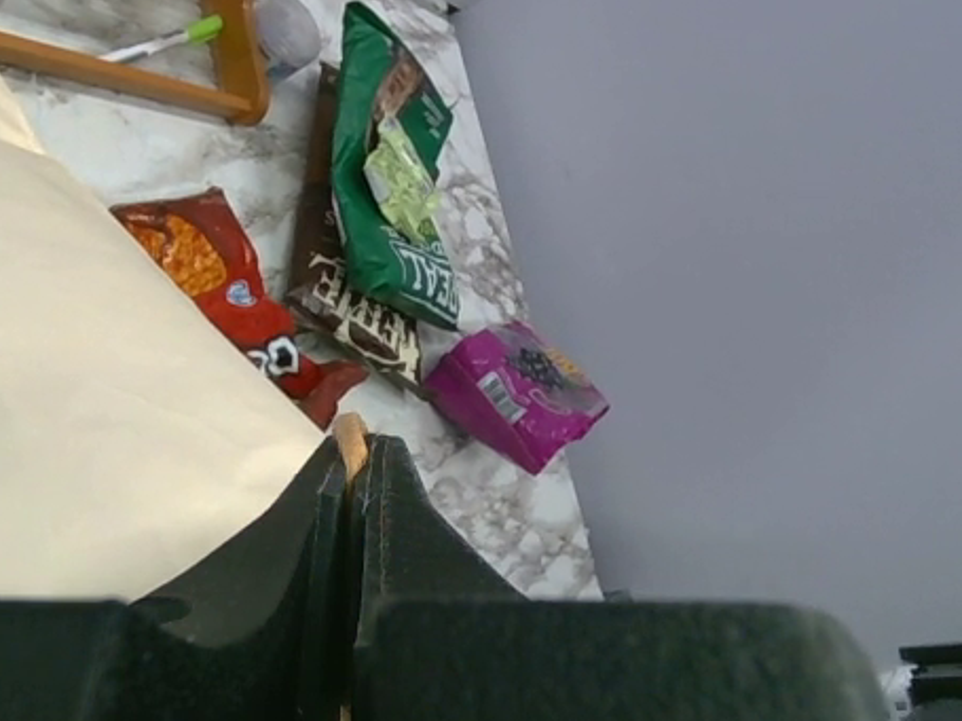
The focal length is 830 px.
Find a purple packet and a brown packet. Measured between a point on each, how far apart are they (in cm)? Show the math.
Purple packet: pixel (502, 385), depth ≈ 70.8 cm
Brown packet: pixel (364, 326), depth ≈ 65.2 cm
Offset in the image plane ≈ 12.5 cm
Depth offset = 70.8 − 65.2 = 5.6 cm
Total distance = √(offset in the image plane² + depth offset²) = √(12.5² + 5.6²) = 13.7 cm
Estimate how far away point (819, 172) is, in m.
0.814
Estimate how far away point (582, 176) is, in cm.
96.1
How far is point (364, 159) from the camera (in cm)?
64.1
